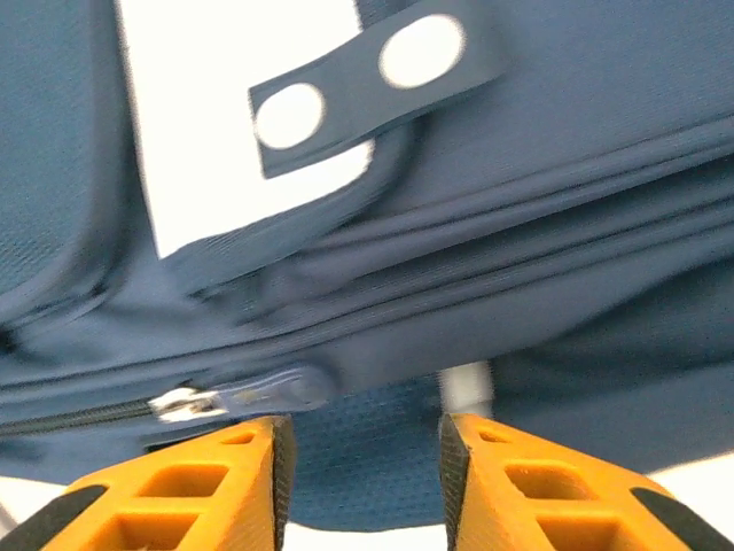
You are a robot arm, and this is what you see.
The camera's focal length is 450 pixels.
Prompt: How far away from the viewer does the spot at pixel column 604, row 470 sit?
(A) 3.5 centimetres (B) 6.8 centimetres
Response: B

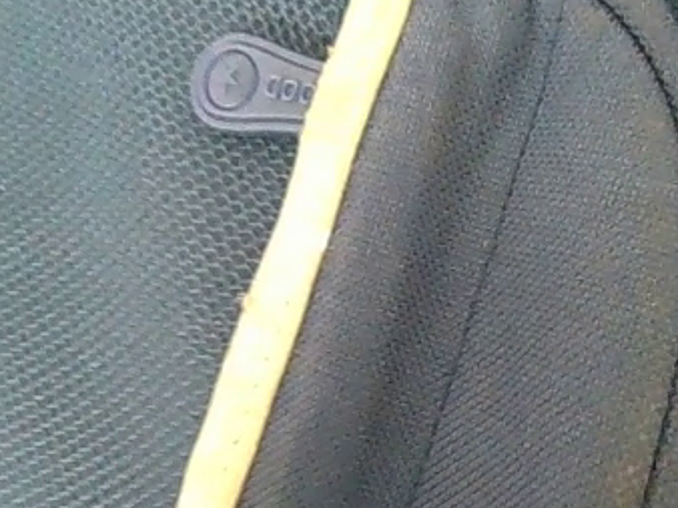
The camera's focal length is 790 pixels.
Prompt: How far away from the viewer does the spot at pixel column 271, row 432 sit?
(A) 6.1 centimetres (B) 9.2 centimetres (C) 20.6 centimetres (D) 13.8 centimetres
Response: B

